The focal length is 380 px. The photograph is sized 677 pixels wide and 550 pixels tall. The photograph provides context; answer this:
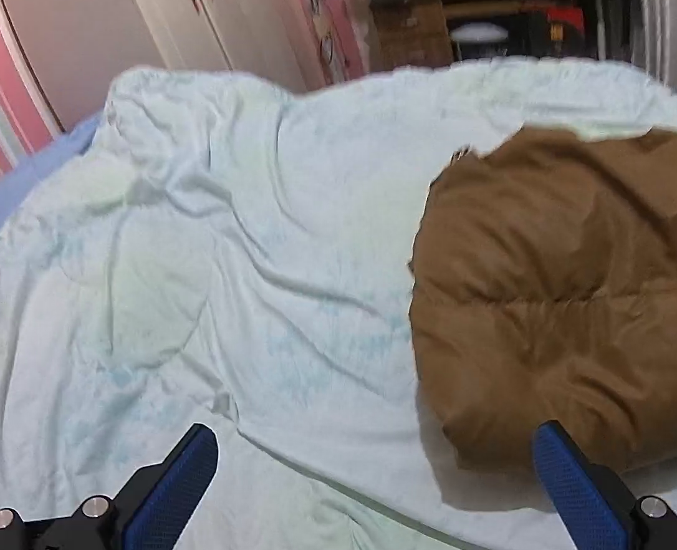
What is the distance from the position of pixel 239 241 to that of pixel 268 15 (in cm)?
177.9

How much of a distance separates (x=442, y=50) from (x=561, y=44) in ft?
2.083

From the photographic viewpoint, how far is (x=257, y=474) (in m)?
0.294

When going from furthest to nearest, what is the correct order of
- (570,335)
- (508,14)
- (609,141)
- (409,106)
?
(508,14)
(409,106)
(609,141)
(570,335)

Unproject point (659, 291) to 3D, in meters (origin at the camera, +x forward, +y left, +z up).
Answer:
(0.208, -0.235, -0.004)

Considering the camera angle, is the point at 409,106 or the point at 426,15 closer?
the point at 409,106

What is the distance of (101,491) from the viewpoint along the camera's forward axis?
0.258 m

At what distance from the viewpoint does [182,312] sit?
1.520 ft

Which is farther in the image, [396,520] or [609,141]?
[609,141]

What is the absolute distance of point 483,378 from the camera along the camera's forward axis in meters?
0.226

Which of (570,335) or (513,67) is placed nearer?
(570,335)

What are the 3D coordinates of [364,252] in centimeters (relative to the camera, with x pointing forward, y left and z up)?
(48.1, -3.2, 2.9)

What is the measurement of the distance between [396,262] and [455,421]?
25.8 cm

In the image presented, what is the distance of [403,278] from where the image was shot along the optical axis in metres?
0.429

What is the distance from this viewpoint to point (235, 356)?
410 mm

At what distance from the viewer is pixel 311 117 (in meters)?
0.837

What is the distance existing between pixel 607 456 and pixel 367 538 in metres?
0.182

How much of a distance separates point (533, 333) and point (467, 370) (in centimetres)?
5.8

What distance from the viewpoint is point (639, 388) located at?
0.182m

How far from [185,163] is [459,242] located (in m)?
0.574

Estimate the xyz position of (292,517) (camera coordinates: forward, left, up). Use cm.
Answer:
(25.8, 4.1, -19.0)

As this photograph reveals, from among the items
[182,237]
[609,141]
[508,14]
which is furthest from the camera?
[508,14]

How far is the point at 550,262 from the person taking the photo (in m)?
0.251
